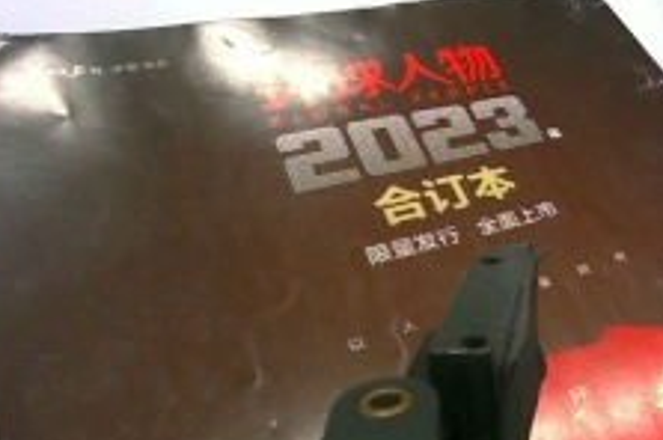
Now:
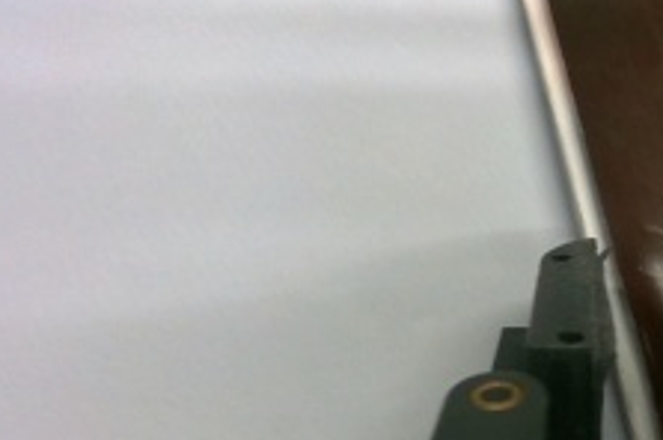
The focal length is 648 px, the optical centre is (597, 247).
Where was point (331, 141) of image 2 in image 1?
out of view
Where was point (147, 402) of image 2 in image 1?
out of view
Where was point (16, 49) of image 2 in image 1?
out of view
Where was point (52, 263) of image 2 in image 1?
out of view
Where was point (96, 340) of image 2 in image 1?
out of view
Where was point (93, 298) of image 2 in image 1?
out of view
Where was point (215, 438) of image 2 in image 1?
out of view
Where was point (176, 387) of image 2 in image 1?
out of view
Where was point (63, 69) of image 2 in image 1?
out of view
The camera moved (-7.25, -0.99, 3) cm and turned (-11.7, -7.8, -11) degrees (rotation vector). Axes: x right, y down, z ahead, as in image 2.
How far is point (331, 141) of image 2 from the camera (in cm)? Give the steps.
Same point in image 1: out of view, so can't triangulate
Depth by eye ~ 11.8 cm
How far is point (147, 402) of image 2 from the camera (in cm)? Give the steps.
Same point in image 1: out of view, so can't triangulate
Depth by eye ~ 9.5 cm
